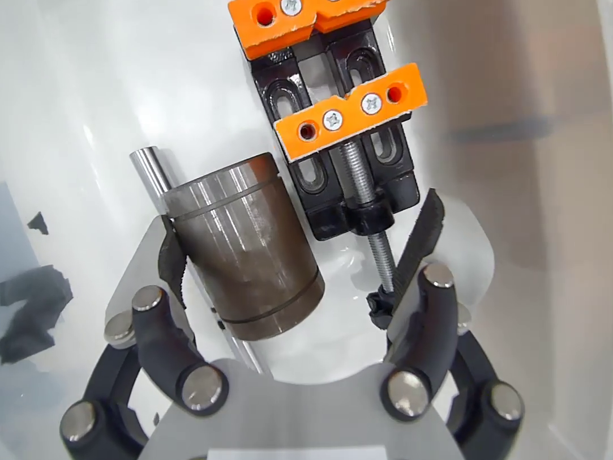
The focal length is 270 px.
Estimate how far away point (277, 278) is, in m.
0.12
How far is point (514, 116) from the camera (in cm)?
10.2
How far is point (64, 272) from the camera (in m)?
0.15
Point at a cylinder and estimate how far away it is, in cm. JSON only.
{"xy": [237, 226], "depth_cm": 10.9}
